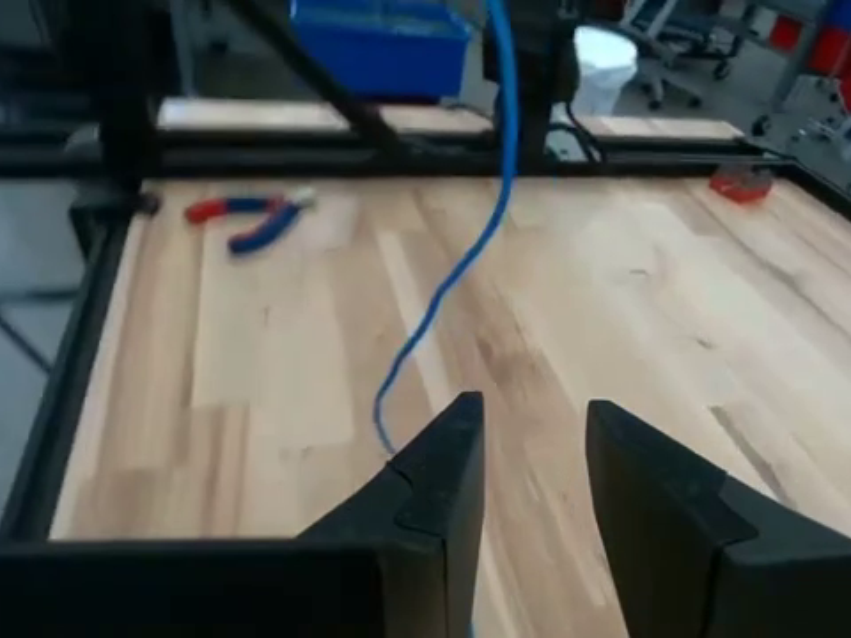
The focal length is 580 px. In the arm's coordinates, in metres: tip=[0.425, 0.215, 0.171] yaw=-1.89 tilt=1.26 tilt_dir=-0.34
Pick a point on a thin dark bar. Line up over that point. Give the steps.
Thin dark bar: pixel (34, 493)
Going straight down, the gripper lands: below the image
Offset right in the image ≈ -0.208 m
Offset up in the image ≈ 0.083 m
Image right, in the arm's axes = (cos(yaw), sin(yaw)) = (cos(-1.89), sin(-1.89)) = (-0.314, -0.949)
Image up, in the arm's axes = (-sin(yaw), cos(yaw)) = (0.949, -0.314)
Move = offset right × image right + offset up × image up = -0.208 × (-0.314, -0.949) + 0.083 × (0.949, -0.314) = (0.144, 0.171) m
New position = tip + move = (0.425, 0.215) + (0.144, 0.171) = (0.569, 0.386) m
Length of the move = √(0.144² + 0.171²) = 0.224 m
Lined up before moving (within 0.02 m)? 0.224 ≥ 0.02, so no
